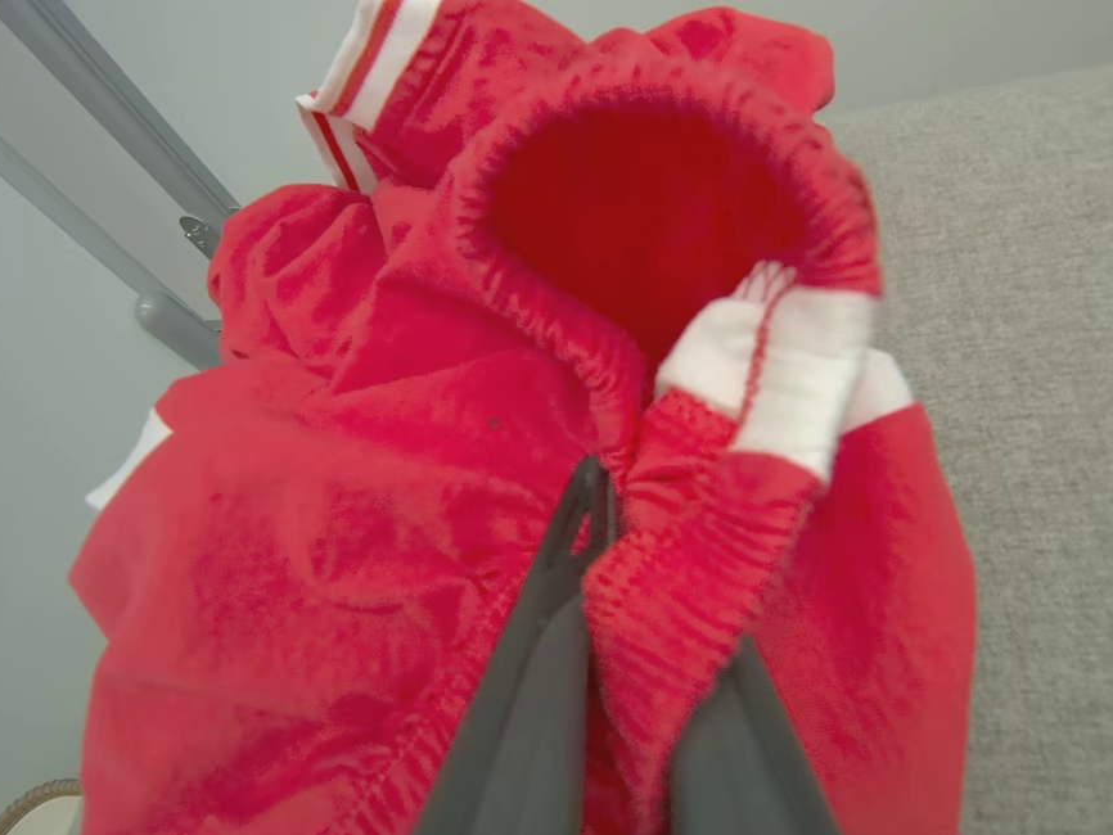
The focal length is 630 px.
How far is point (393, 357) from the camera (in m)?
0.141
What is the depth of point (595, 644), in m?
0.074
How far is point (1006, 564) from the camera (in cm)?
12.4
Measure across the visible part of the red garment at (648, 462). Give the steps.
Physical size ≈ 15.3 cm
Endpoints: (139, 462), (936, 462)
Apparent size = 936 - 139 = 797 px
